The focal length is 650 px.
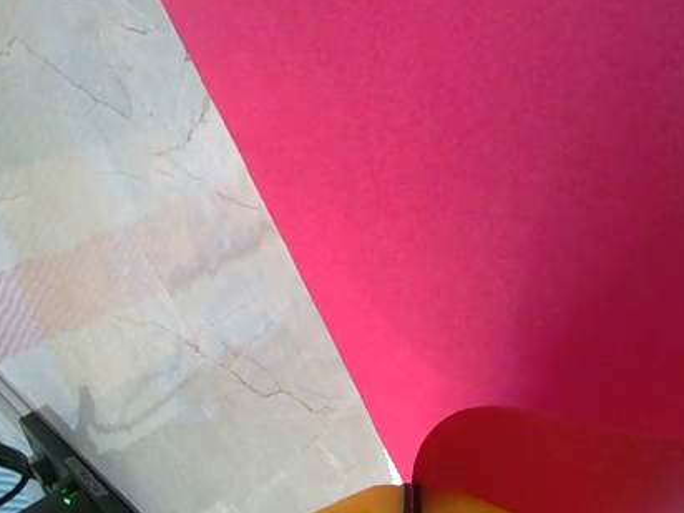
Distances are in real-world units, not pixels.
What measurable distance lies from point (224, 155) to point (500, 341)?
7.2 cm

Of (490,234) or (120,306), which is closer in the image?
(490,234)

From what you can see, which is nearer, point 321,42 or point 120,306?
point 321,42

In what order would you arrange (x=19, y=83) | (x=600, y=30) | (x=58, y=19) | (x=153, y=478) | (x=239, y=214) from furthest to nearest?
1. (x=153, y=478)
2. (x=19, y=83)
3. (x=58, y=19)
4. (x=239, y=214)
5. (x=600, y=30)

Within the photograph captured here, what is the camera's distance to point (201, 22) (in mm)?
123

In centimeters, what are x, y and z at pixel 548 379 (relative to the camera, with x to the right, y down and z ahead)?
(3.0, 1.8, 9.2)

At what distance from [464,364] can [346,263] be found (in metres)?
0.029

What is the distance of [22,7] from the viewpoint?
0.186m

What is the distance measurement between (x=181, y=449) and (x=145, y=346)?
1.76 inches

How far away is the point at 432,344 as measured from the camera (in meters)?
0.110

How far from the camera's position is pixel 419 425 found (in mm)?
122

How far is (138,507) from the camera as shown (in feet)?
1.122

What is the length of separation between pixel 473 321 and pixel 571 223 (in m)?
0.026

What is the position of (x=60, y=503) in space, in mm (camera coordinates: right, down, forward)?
(-158, 140, 378)

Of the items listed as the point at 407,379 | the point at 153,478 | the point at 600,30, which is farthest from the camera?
the point at 153,478

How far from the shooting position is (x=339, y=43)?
99 millimetres

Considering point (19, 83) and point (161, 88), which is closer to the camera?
point (161, 88)

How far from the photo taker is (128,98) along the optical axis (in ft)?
0.527

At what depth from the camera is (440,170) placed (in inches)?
3.68

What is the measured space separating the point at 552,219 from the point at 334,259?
4.9 centimetres

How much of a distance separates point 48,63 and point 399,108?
0.432 ft

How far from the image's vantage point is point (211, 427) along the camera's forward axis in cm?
21.0

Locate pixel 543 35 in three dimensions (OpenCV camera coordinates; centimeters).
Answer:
(2.3, -2.5, 7.4)
